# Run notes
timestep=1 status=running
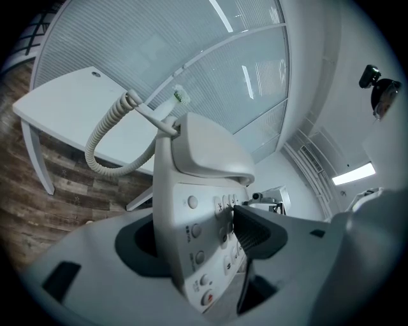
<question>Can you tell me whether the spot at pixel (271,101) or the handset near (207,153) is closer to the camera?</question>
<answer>The handset near (207,153)</answer>
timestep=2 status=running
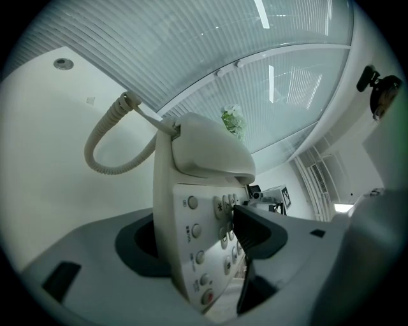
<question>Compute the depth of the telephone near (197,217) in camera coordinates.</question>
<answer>About 6.0 cm</answer>
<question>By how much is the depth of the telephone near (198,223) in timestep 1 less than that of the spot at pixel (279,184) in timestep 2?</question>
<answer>255.3 cm</answer>
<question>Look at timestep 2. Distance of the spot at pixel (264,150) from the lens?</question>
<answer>About 117.6 cm</answer>
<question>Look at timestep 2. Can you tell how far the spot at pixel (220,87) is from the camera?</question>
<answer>About 37.4 cm</answer>
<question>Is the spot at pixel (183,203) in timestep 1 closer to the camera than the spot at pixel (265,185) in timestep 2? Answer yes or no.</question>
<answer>Yes</answer>
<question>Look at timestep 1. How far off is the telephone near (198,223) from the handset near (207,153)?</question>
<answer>About 4.8 cm</answer>
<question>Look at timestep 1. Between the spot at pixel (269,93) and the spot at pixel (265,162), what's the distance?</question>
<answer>About 253.6 cm</answer>
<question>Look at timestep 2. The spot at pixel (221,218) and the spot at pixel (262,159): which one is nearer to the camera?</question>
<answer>The spot at pixel (221,218)</answer>
